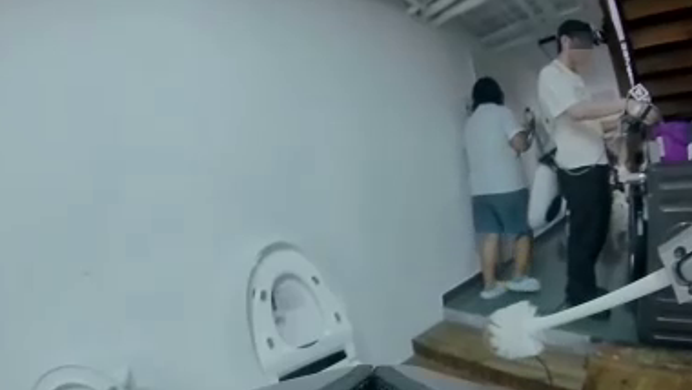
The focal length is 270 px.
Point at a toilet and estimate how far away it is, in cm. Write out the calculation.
Pixel: (290, 314)
Opposite edges: (248, 318), (337, 297)
Size in the image = √((337 - 248)² + (318 - 297)²) = 91 px
True size ≈ 37.9 cm
Distance = focal length · true size / size in the image = 270 · 37.9 / 91 = 112.5 cm
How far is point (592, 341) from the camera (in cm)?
116.0
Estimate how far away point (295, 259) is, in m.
1.186
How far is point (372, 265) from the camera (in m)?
1.556
